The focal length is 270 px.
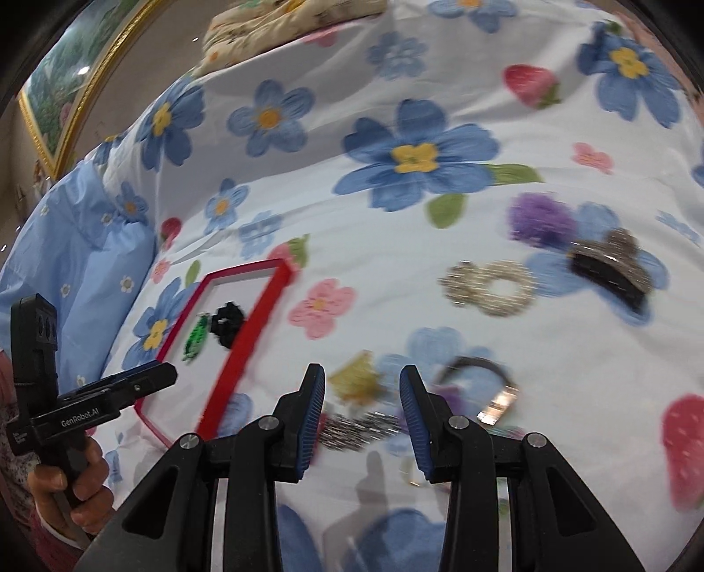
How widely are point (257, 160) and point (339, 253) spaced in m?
0.328

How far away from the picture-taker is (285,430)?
7.7 centimetres

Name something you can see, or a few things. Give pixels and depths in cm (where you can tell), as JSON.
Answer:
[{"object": "light blue pillow", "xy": [88, 263]}, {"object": "metal clasp", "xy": [499, 405], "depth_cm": 15.3}, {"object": "silver chain", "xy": [356, 429]}, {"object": "purple scrunchie", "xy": [541, 217], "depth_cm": 22.2}, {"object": "folded cloth", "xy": [286, 22]}]

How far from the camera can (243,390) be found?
0.891 ft

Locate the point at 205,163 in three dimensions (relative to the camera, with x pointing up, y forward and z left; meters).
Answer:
(0.317, 0.492, 0.350)

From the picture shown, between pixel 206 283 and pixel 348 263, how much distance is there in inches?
12.00

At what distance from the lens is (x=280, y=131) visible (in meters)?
0.443

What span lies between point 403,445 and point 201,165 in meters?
0.660

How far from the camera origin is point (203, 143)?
453 mm

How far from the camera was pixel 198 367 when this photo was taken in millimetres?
334

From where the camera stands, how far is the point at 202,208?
1.893ft

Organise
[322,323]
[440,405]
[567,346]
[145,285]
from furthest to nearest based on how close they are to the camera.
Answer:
[145,285]
[322,323]
[567,346]
[440,405]

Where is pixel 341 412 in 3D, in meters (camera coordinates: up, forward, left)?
(-0.093, 0.215, 0.014)

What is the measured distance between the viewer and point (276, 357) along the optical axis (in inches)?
11.27

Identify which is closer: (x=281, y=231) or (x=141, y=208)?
(x=281, y=231)

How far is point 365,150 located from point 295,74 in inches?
8.54

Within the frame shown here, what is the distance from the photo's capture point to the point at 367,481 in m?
0.164

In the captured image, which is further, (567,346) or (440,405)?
(567,346)
